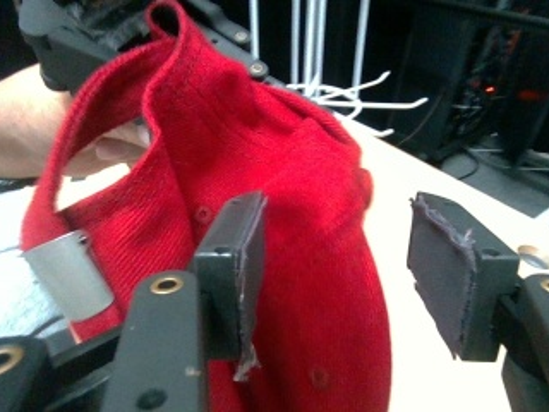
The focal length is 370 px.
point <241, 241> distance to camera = 76mm
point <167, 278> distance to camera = 71mm
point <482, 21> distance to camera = 1083mm
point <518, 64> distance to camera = 1772mm
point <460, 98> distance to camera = 1777mm
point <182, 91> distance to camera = 140mm
